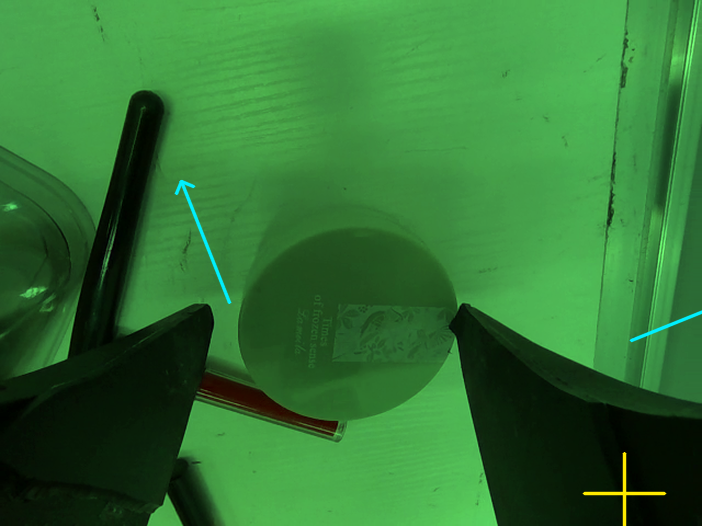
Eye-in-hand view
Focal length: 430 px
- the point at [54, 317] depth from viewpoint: 6.6 in
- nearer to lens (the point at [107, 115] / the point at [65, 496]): The point at [65, 496]
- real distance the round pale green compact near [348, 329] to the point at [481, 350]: 1.8 in
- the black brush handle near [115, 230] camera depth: 6.0 in
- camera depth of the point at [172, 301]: 6.8 in
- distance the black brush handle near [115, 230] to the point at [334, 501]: 6.6 in
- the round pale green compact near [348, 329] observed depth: 5.8 in
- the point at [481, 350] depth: 4.9 in
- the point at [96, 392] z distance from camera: 3.3 in
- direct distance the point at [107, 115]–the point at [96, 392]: 4.1 in
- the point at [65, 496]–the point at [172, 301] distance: 4.1 in
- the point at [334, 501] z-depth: 8.6 in
